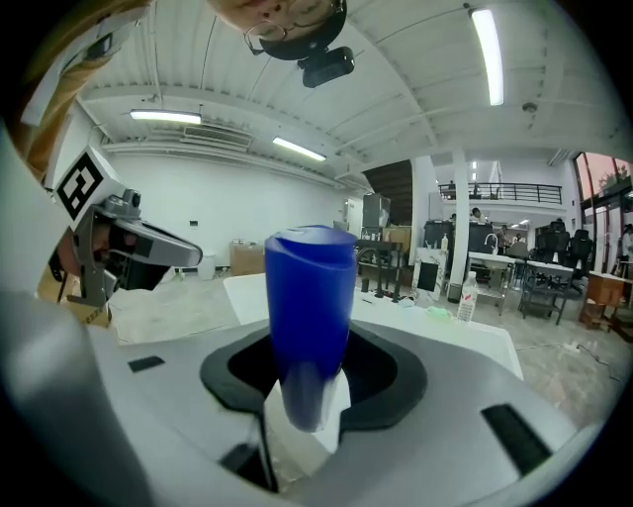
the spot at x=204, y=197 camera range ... 9.0 ft
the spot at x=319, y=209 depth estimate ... 15.3 ft
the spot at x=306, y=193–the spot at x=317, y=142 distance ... 5.6 ft
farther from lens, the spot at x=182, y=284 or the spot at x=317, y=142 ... the spot at x=317, y=142
